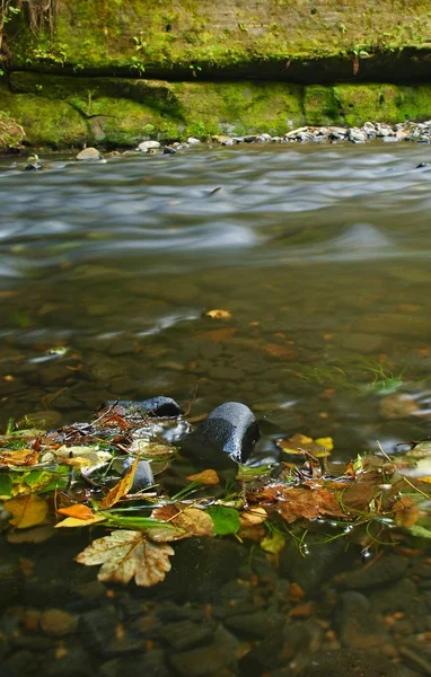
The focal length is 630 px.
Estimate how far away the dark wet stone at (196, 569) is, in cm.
107.7
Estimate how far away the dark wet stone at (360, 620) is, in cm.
93.9
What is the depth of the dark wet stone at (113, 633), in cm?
92.9
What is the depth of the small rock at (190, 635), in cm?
93.2
